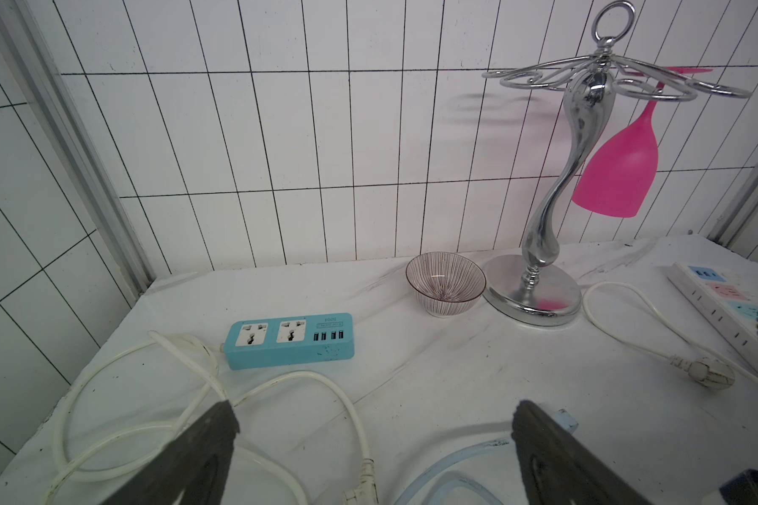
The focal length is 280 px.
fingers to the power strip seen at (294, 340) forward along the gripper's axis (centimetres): 20.1
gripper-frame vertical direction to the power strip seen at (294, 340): down
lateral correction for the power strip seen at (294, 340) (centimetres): left 8.7
